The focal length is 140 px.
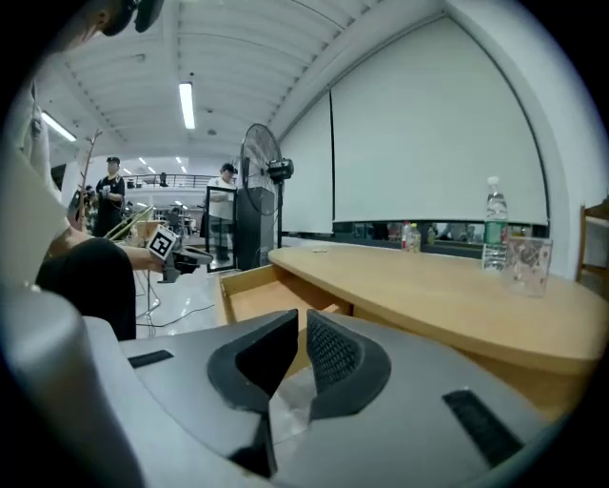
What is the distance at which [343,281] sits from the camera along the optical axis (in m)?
0.235

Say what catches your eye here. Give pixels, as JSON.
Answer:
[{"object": "tabletop", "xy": [457, 296]}]

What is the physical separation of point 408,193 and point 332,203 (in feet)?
2.650

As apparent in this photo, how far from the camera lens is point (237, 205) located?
5.485 ft

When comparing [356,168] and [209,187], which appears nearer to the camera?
[356,168]

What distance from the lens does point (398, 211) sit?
964mm

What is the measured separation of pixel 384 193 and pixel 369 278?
1.061 metres

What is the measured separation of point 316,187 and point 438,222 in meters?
1.388

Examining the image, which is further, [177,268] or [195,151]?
[195,151]

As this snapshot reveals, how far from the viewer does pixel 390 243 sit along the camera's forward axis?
3.731ft

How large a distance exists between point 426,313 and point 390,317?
41 mm

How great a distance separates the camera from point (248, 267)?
1.713 meters

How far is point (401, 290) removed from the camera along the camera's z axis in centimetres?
18.8

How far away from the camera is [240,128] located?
2.553m

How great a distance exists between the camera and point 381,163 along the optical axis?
40.64 inches

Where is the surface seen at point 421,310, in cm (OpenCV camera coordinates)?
(13.2, 7.7, 12.9)

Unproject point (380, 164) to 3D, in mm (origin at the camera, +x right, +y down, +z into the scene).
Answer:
(633, -656, 1039)

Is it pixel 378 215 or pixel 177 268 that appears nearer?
pixel 177 268
